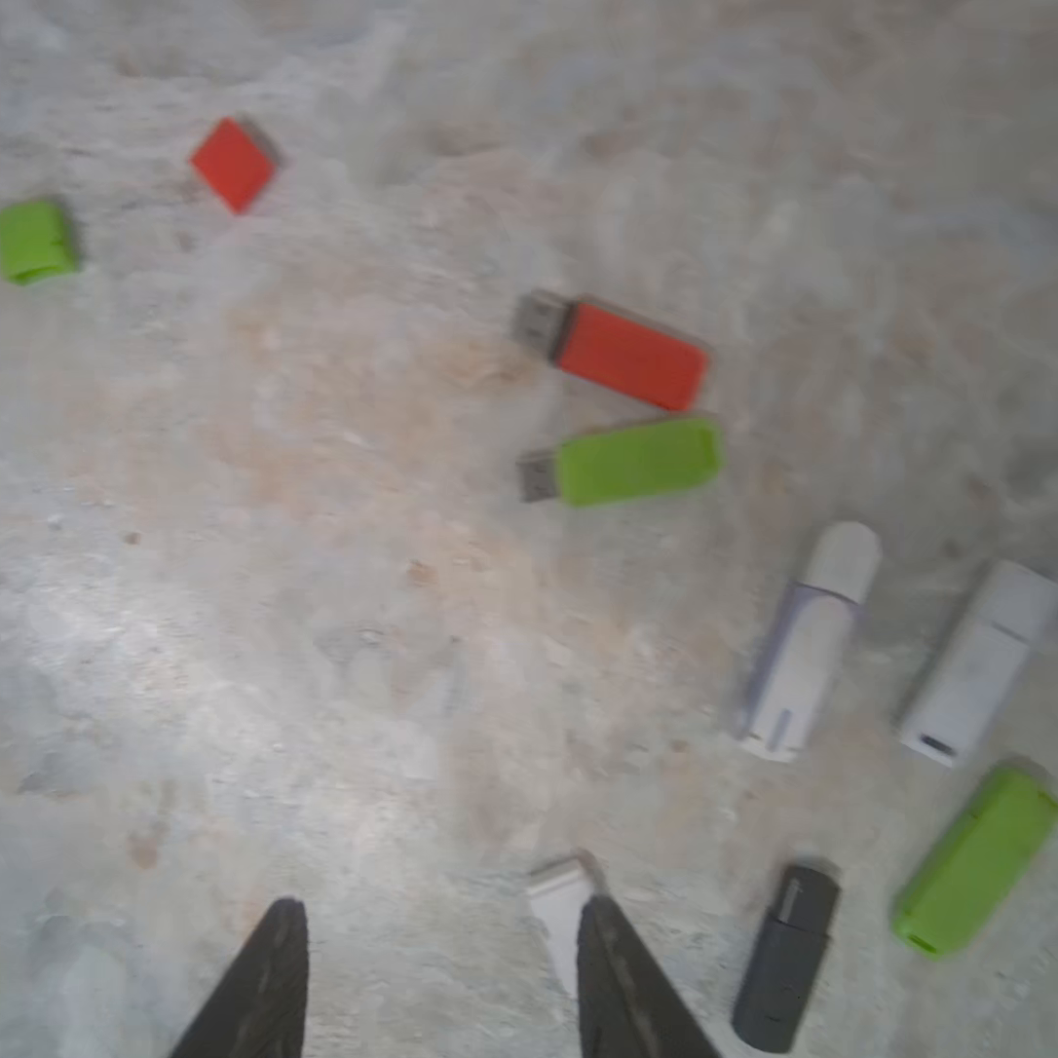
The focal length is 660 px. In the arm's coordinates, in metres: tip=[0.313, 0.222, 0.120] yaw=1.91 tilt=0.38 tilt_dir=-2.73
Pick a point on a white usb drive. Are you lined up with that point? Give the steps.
White usb drive: at (822, 601)
Going straight down, the gripper lands at: (456, 696)
Offset right in the picture ~ 0.105 m
Offset up in the picture ~ 0.031 m
Picture right, in the arm's axes = (cos(yaw), sin(yaw)) = (cos(1.91), sin(1.91)) = (-0.333, 0.943)
Picture up, in the arm's axes = (-sin(yaw), cos(yaw)) = (-0.943, -0.333)
Move = offset right * picture right + offset up * picture up = 0.105 * (-0.333, 0.943) + 0.031 * (-0.943, -0.333) = (-0.064, 0.089) m
Goal = tip + move = (0.313, 0.222) + (-0.064, 0.089) = (0.249, 0.311) m
Distance to move = sqrt((-0.064)**2 + 0.089**2) = 0.110 m
Lined up (within 0.02 m)? 0.110 >= 0.02, so no
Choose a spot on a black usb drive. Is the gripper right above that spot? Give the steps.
Black usb drive: at (790, 946)
Going straight down, the gripper lands at: (456, 696)
Offset right in the picture ~ 0.104 m
Offset up in the picture ~ -0.071 m
Picture right, in the arm's axes = (cos(yaw), sin(yaw)) = (cos(1.91), sin(1.91)) = (-0.333, 0.943)
Picture up, in the arm's axes = (-sin(yaw), cos(yaw)) = (-0.943, -0.333)
Move = offset right * picture right + offset up * picture up = 0.104 * (-0.333, 0.943) + (-0.071) * (-0.943, -0.333) = (0.032, 0.122) m
Goal = tip + move = (0.313, 0.222) + (0.032, 0.122) = (0.345, 0.344) m
Distance to move = sqrt(0.032**2 + 0.122**2) = 0.126 m
Lined up (within 0.02 m)? 0.126 >= 0.02, so no
